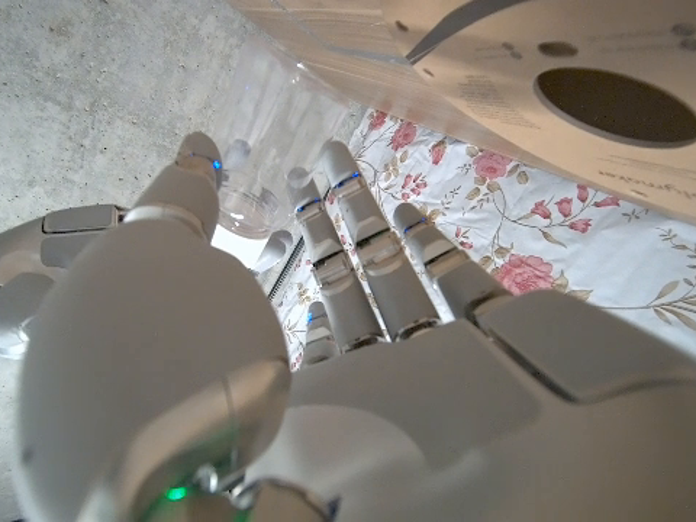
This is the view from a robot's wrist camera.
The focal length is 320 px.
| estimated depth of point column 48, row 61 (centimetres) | 48.3 |
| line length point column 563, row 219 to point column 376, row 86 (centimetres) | 35.0 |
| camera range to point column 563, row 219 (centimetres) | 51.5 |
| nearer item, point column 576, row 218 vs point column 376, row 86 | point column 576, row 218 |
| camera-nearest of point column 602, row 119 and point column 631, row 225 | point column 602, row 119 |
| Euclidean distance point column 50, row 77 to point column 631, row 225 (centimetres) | 90.3 |
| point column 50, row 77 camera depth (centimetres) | 49.3 |
